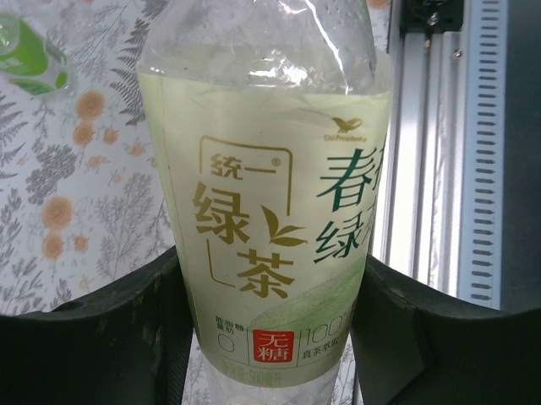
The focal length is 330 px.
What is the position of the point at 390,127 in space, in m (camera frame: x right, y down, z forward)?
(0.141, -0.087, 0.379)

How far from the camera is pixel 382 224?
360mm

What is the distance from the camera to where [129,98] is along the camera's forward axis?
431 mm

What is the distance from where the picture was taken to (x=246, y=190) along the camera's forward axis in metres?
0.069

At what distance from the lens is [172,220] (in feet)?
0.284

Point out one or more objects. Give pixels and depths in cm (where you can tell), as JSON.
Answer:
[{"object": "clear bottle", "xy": [262, 194]}, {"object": "held bottle", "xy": [270, 219], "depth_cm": 7.2}]

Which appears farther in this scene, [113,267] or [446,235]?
[113,267]

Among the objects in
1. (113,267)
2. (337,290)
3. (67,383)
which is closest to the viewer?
(67,383)

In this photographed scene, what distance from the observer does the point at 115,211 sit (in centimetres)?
40.3

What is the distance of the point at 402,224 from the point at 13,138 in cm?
50.8

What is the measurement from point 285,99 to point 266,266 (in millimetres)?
39

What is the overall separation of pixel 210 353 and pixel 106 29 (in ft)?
1.635

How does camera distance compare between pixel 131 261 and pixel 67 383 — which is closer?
pixel 67 383

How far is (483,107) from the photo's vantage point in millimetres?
369

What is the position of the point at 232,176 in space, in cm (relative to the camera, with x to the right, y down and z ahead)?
(-0.7, -0.5, 6.8)

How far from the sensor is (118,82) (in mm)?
437

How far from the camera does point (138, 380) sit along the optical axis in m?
0.081

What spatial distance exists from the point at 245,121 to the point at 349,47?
2.5cm
